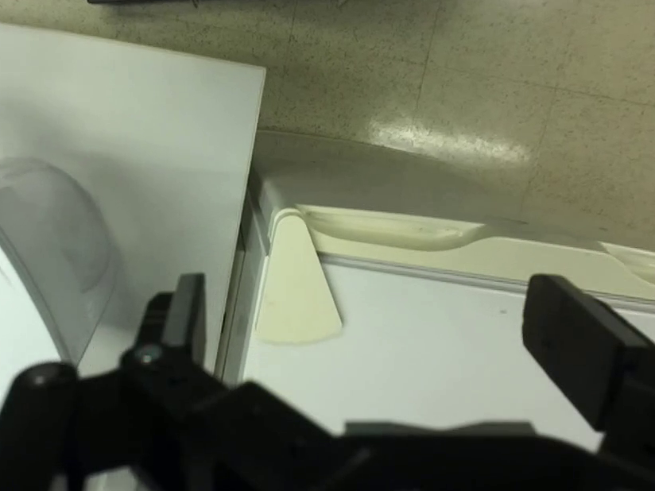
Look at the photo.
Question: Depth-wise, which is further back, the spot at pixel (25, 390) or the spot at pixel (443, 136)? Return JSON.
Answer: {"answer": "spot at pixel (443, 136)"}

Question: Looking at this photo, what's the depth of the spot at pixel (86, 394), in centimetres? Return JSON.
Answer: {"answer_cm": 10.3}

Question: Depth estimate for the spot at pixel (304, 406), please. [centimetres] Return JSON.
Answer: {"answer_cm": 56.2}

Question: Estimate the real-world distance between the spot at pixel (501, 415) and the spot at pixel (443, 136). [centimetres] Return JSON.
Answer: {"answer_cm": 110.0}

